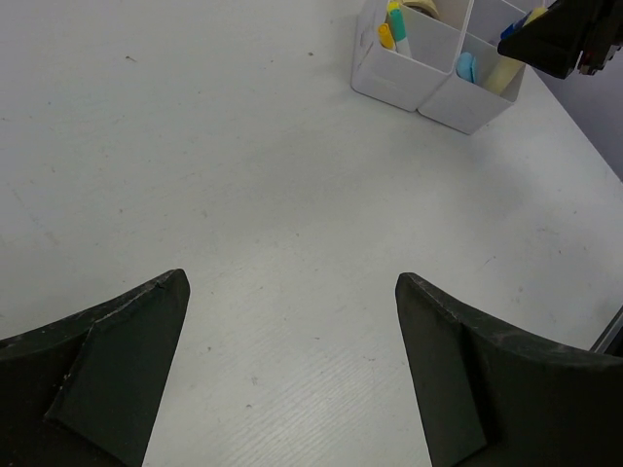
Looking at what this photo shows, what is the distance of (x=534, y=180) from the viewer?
52.9cm

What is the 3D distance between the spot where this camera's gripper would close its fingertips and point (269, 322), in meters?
0.19

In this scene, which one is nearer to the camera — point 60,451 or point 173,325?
point 60,451

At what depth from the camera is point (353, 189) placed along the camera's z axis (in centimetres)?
41.6

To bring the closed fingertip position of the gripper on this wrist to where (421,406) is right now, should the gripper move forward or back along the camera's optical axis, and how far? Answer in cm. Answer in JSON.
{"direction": "back", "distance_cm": 3.2}

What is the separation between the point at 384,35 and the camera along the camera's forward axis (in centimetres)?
39.0

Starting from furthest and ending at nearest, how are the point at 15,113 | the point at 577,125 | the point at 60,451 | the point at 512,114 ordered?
the point at 577,125 > the point at 512,114 > the point at 15,113 > the point at 60,451

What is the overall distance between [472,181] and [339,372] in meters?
0.30

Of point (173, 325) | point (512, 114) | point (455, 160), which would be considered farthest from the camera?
point (512, 114)

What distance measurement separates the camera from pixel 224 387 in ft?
0.99

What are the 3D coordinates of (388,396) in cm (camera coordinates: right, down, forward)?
(7.7, 14.5, 34.7)

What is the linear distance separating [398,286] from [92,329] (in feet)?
0.34

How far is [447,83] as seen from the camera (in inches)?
17.22

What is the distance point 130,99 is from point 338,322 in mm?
288

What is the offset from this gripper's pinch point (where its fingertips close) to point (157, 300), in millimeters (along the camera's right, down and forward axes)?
(-42, 3, -28)

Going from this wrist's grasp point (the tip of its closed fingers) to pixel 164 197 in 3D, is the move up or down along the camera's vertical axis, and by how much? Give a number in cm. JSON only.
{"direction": "up", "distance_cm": 5.2}

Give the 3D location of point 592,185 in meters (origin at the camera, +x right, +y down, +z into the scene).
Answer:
(0.436, -0.078, 0.572)

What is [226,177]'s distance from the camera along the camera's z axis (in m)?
0.37

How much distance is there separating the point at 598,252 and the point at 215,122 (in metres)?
0.53

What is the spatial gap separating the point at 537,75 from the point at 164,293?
29.99 inches

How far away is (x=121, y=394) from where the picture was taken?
9.8 cm

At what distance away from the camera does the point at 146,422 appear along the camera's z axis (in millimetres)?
114

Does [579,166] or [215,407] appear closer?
[215,407]

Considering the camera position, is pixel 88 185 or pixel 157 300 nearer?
pixel 157 300

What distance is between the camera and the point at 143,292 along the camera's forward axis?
0.380 feet

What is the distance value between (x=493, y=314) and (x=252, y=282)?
0.27 metres

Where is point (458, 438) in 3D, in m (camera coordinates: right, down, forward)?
(0.037, 0.048, 0.090)
